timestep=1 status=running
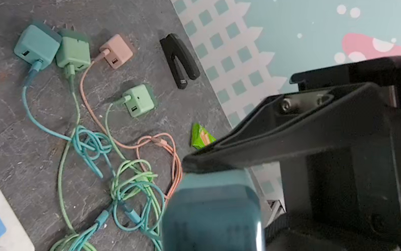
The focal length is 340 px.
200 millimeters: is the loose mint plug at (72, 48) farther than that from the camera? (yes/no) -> yes
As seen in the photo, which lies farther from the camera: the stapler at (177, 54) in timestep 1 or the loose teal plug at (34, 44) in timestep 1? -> That's the stapler.
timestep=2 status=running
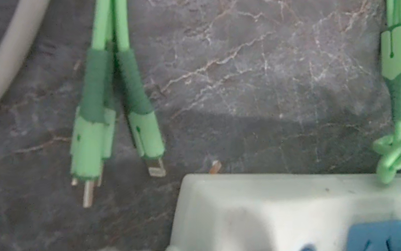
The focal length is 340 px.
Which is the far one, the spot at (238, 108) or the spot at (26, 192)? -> That would be the spot at (238, 108).
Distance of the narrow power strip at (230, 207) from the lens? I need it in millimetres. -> Depth: 96 millimeters.
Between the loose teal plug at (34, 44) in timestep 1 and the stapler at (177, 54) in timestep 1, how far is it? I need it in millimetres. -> Close to 298 millimeters.
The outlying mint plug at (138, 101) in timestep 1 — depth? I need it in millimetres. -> 529 millimeters from the camera.
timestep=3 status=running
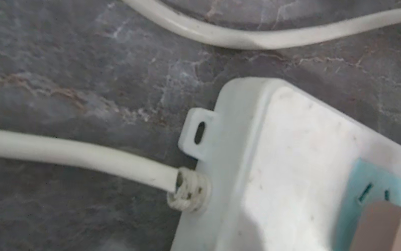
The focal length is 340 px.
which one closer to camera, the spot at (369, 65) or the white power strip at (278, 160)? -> The white power strip at (278, 160) is closest.
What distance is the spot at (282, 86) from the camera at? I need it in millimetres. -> Roughly 99 millimeters.
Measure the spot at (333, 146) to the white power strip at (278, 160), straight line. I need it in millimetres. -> They're about 23 millimeters apart.
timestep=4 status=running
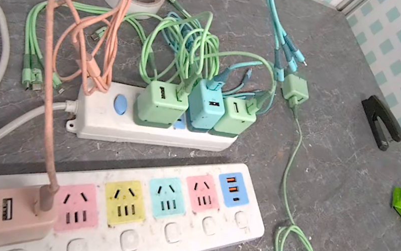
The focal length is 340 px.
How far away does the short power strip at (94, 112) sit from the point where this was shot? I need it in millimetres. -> It's about 327 millimeters away.
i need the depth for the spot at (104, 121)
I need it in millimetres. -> I'd say 328 millimeters.
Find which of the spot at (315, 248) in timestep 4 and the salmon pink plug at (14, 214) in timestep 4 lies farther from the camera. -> The spot at (315, 248) in timestep 4.
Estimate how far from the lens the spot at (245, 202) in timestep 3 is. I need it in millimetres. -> Roughly 97 millimeters from the viewpoint.
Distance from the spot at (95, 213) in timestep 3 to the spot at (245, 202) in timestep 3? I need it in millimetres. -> approx 46 millimeters
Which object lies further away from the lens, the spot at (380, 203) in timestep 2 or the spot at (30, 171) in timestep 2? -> The spot at (380, 203) in timestep 2 is further away.
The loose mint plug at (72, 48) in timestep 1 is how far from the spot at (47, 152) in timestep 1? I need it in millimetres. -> Roughly 134 millimeters.
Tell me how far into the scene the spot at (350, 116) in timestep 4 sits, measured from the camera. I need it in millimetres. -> I'd say 649 millimeters.
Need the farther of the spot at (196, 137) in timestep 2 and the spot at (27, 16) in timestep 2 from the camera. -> It would be the spot at (196, 137) in timestep 2.
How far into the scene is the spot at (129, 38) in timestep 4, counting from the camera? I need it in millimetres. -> About 424 millimeters.
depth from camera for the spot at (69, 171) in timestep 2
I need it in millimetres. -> Maybe 102 millimeters.
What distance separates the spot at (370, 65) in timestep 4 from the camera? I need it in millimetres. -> 864 millimeters, roughly.
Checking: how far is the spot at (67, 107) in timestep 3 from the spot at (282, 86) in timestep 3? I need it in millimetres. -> It comes to 63 millimeters.
